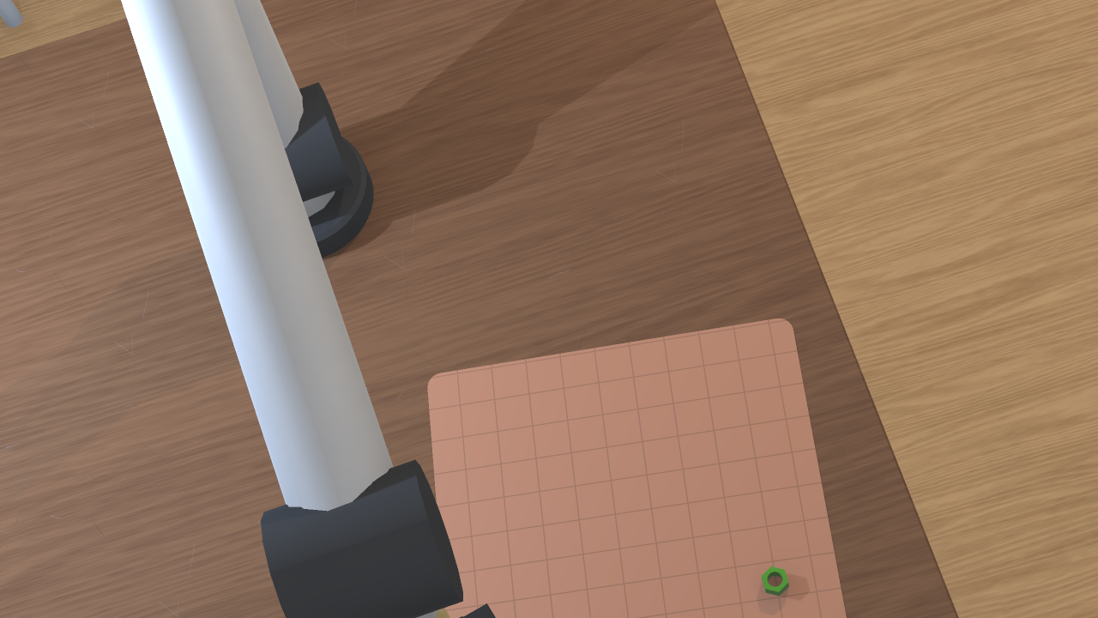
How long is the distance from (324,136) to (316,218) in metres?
0.103

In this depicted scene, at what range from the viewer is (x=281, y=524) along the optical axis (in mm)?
1168

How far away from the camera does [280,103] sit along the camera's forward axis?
156.0 cm

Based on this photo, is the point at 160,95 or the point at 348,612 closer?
the point at 348,612

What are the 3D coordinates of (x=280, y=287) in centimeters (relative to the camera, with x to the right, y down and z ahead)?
(-17.4, -1.4, 120.0)

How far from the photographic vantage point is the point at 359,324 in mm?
1646

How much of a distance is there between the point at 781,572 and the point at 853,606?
0.204 feet

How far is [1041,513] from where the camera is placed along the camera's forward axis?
229.1 centimetres

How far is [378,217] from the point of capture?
1694mm

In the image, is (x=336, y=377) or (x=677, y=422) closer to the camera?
(x=336, y=377)

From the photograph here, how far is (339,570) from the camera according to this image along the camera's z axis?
1.148 m

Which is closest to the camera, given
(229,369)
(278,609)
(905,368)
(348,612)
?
(348,612)

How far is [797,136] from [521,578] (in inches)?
48.64

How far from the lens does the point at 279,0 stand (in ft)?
5.999

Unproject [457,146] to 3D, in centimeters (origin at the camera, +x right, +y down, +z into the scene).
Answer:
(-8.5, -15.1, 171.6)

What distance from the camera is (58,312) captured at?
5.585ft

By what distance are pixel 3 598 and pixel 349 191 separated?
0.464 m
